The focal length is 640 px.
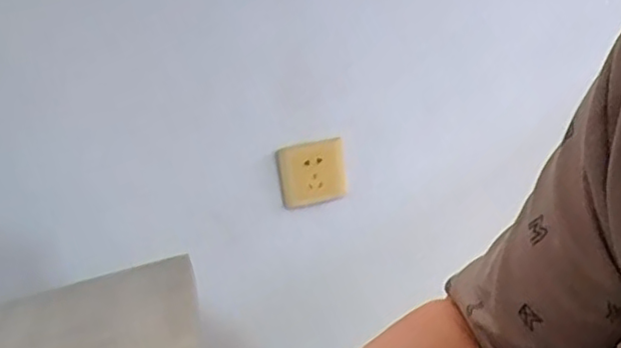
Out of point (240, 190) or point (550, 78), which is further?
point (550, 78)

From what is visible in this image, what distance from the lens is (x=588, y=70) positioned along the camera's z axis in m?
0.917

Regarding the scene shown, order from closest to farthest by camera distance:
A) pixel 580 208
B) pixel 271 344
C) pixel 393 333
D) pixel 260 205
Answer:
pixel 580 208 → pixel 393 333 → pixel 271 344 → pixel 260 205

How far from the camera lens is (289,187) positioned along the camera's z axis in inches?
32.64

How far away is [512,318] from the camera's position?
320 millimetres

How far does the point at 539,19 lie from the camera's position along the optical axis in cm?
88.6

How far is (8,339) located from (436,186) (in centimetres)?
55.8

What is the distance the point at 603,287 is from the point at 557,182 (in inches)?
1.98

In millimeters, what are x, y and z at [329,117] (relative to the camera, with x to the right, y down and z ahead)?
(24, -74, 842)

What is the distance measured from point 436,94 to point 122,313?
0.518m

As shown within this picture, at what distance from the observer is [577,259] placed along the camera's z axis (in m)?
0.280

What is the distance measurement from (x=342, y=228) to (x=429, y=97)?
0.207 meters

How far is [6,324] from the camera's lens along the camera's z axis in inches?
19.77

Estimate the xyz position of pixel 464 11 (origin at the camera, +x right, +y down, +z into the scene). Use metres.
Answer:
(0.204, -0.216, 0.852)

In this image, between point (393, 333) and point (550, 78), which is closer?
point (393, 333)

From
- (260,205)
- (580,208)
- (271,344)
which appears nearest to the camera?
(580,208)

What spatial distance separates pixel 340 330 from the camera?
82.4 cm

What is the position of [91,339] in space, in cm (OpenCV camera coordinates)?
(-15.9, 12.0, 46.7)

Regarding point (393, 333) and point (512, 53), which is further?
point (512, 53)

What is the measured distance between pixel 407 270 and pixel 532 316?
553 mm

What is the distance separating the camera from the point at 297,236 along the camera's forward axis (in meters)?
0.841

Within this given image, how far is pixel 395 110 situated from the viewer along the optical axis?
0.844m

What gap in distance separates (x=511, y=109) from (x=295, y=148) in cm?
30.6
